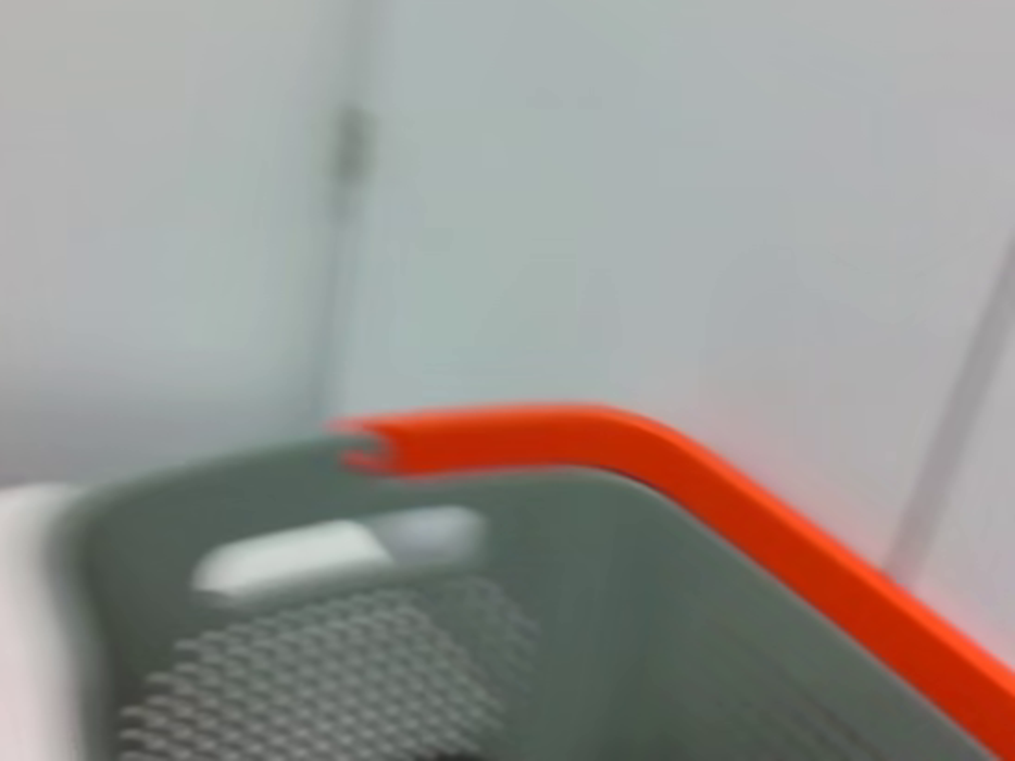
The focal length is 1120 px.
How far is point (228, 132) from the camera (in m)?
0.651
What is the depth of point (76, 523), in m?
0.334
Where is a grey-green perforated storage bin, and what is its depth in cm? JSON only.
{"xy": [547, 584], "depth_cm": 44.5}
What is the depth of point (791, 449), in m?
0.405
